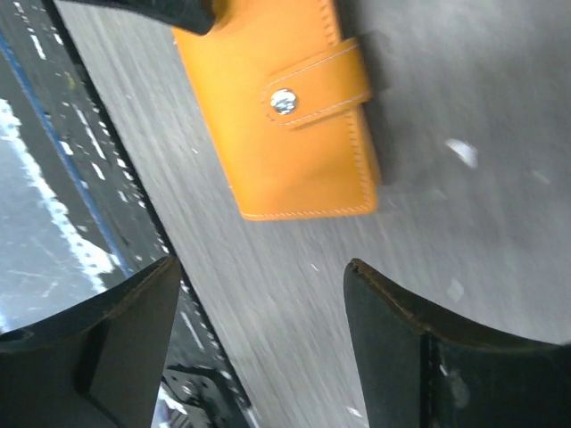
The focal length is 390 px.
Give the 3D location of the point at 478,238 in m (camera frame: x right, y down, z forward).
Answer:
(0.079, 0.010, 0.161)

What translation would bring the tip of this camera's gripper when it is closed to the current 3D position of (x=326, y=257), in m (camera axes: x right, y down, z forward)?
(0.032, 0.003, 0.056)

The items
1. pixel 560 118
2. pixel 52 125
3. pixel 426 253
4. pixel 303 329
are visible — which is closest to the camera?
pixel 560 118

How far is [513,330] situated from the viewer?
0.171 metres

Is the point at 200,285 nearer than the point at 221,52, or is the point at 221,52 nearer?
the point at 221,52

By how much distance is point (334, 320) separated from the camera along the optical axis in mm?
222

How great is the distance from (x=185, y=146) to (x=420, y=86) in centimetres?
13.0

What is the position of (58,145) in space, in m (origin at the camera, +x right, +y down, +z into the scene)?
(-0.168, -0.051, 0.277)

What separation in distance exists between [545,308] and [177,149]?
0.638 feet

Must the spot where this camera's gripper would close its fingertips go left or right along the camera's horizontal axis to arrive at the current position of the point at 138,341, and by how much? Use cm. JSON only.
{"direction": "left", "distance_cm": 2.8}

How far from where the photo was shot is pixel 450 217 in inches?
6.39

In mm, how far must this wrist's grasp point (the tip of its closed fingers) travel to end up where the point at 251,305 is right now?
113

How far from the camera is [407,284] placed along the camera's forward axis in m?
0.188

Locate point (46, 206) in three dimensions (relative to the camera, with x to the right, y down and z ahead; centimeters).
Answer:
(-21.0, -0.7, 32.7)

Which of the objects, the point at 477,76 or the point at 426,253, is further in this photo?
the point at 426,253

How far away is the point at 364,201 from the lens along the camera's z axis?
0.514 feet

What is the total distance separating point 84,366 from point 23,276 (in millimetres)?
454

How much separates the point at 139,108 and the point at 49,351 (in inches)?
7.47

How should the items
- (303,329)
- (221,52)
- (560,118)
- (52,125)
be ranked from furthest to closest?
(52,125), (303,329), (221,52), (560,118)

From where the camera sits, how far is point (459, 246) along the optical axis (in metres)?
0.166

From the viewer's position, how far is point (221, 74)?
15.5 cm

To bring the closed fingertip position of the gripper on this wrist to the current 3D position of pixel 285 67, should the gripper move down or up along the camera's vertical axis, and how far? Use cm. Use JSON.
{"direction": "up", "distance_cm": 7.4}

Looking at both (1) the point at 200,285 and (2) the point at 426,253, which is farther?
(1) the point at 200,285

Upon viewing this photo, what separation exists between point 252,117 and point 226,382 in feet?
0.790

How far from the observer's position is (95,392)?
75 mm

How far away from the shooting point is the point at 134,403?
0.096 m
